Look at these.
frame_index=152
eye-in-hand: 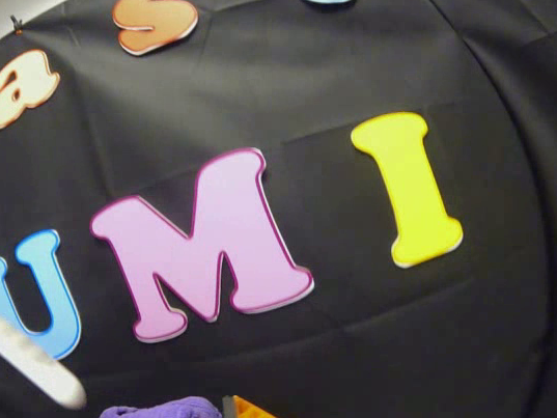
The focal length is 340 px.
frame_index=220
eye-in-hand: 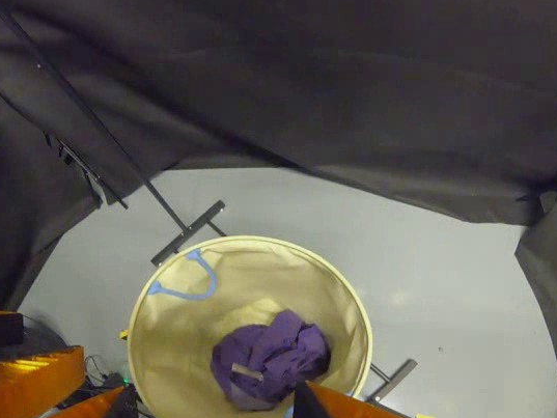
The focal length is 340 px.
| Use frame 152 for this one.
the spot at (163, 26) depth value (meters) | 0.589 |
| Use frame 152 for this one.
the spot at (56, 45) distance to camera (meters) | 0.589 |
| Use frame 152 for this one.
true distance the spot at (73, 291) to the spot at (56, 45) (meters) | 0.675 |
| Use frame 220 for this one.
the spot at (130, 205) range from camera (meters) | 1.315 |
